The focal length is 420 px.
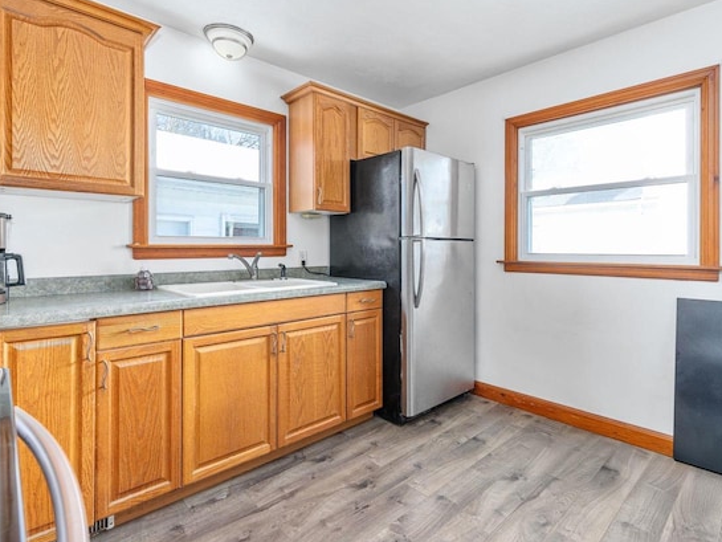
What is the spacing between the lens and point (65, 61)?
1800 millimetres

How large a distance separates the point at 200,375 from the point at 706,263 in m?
2.66

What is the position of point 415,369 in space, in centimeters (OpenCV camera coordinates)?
(36, 64, 272)

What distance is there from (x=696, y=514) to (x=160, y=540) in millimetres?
2280

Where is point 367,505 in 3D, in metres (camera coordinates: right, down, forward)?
(0.03, 1.07, 1.88)

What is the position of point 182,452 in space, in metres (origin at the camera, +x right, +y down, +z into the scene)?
(-0.81, 0.82, 1.88)

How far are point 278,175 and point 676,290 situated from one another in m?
2.56

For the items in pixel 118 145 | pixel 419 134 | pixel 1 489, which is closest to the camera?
pixel 1 489

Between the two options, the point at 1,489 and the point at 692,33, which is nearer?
the point at 1,489

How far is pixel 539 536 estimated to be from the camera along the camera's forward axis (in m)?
1.69

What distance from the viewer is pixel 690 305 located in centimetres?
224

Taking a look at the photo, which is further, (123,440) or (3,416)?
(123,440)

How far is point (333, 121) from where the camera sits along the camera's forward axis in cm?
288

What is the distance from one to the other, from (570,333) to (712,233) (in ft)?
3.12

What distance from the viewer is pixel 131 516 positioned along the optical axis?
181 cm

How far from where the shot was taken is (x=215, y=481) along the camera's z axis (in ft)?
6.74

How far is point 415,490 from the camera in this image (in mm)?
2001

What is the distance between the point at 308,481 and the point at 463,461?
85 centimetres

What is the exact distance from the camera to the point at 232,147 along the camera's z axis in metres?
2.81

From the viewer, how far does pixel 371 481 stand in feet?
6.82

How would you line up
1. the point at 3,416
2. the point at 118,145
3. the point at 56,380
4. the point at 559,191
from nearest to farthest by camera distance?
the point at 3,416
the point at 56,380
the point at 118,145
the point at 559,191

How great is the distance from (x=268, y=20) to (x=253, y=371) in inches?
76.9

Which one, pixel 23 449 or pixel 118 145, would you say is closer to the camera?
pixel 23 449
